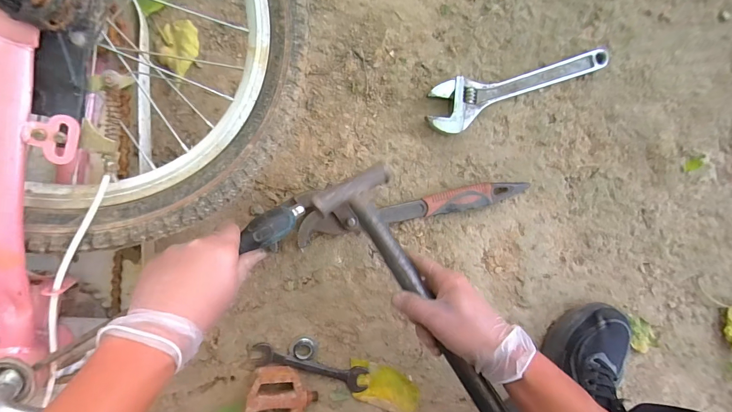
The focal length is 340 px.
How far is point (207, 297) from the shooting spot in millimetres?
295

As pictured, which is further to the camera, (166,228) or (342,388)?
(342,388)

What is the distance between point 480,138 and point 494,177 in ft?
0.195

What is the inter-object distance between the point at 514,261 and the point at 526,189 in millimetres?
108

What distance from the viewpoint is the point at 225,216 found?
0.451m

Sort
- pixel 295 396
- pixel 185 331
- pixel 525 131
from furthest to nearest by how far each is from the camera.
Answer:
pixel 525 131 → pixel 295 396 → pixel 185 331

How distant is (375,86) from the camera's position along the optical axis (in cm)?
47.3

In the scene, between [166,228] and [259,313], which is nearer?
[166,228]

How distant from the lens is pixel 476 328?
31.9cm

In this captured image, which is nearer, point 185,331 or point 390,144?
point 185,331

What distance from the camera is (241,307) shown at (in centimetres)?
45.0

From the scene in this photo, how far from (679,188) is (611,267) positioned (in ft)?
0.539

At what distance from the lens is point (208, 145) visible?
12.13 inches

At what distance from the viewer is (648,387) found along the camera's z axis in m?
0.534

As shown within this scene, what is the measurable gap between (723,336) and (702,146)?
302 millimetres

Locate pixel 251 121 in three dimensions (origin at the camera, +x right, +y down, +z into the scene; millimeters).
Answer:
(-105, -77, 313)

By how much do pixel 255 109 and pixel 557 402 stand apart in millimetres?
365

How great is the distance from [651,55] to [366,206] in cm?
51.2

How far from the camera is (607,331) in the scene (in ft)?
1.533

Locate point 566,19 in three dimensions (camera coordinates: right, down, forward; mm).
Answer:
(297, -275, 508)

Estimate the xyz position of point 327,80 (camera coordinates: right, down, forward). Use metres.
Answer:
(-0.052, -0.170, 0.464)

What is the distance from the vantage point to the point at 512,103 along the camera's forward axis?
0.494 metres

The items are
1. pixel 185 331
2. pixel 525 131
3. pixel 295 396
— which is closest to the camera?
pixel 185 331
